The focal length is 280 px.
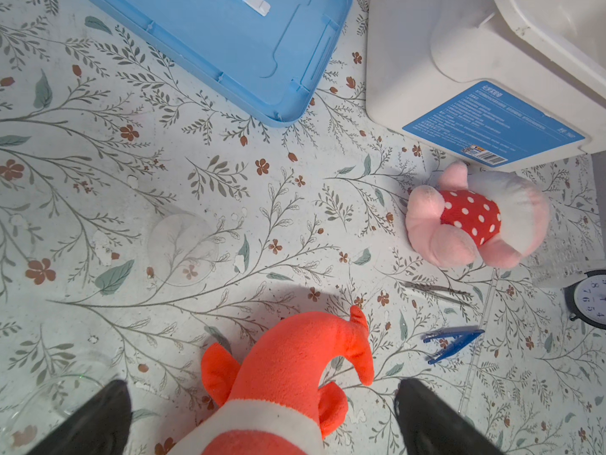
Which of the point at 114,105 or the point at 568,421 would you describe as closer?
the point at 114,105

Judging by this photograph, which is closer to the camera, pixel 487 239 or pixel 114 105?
pixel 114 105

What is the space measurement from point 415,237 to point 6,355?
1.293 ft

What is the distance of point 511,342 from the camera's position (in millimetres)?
445

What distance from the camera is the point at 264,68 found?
0.315 meters

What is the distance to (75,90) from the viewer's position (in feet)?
0.732

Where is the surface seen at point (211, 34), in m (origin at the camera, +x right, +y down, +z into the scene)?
(-0.097, -0.188, 0.291)

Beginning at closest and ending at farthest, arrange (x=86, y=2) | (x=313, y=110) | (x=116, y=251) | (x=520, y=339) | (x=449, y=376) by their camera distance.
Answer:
(x=116, y=251), (x=86, y=2), (x=313, y=110), (x=449, y=376), (x=520, y=339)

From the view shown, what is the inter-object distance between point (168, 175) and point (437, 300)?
350 mm

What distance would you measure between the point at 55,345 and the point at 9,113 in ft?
0.565

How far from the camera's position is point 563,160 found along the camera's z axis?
623 mm

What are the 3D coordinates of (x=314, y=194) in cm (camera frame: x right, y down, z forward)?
(0.9, -3.4, 32.4)

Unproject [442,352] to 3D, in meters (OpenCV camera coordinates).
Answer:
(0.169, 0.146, 0.376)

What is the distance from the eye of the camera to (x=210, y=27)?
29.1 cm

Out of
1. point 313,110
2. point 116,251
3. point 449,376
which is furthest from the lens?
point 449,376

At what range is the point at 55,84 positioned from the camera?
0.710 feet

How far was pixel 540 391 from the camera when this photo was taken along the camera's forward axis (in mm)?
456

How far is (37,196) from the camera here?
19.7 cm

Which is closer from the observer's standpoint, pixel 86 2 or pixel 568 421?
pixel 86 2

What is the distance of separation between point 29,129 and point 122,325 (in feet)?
0.538

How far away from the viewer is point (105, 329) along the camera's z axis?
0.672ft

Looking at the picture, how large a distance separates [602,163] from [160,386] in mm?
928

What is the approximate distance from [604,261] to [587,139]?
364 millimetres
